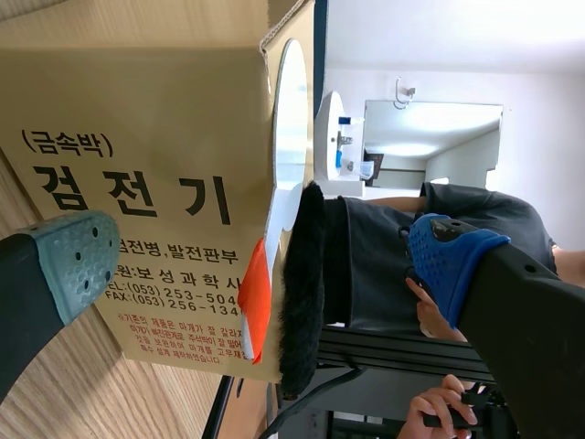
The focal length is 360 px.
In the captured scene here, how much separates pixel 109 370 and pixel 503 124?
8.748 ft

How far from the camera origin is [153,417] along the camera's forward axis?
253mm

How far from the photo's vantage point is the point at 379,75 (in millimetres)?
2457

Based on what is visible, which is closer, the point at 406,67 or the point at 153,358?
the point at 153,358

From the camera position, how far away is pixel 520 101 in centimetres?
229.6

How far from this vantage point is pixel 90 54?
8.9 cm

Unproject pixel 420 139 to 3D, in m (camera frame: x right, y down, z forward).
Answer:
(1.001, -0.639, 2.932)

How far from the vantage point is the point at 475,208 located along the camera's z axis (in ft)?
3.052

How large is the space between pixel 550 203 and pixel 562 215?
10.5 cm

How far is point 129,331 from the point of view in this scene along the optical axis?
0.183 m

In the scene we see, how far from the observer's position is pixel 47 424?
0.161 m

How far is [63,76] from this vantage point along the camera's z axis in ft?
0.304

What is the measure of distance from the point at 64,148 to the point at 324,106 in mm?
2220

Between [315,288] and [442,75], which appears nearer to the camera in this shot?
[315,288]

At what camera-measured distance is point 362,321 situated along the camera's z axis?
0.990m

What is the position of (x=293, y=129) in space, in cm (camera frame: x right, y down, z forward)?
(-0.1, -2.9, 12.0)

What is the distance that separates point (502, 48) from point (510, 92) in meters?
0.374

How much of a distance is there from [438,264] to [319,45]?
20.42 inches

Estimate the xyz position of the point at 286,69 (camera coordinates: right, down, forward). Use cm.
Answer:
(-0.3, -4.4, 10.7)

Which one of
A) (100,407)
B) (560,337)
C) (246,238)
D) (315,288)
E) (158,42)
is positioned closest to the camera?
(560,337)

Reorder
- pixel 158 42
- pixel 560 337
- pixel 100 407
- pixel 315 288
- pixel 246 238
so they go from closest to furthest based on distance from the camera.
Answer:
pixel 560 337 → pixel 158 42 → pixel 246 238 → pixel 315 288 → pixel 100 407

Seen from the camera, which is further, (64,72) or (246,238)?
(246,238)

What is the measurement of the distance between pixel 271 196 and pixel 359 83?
2592 millimetres
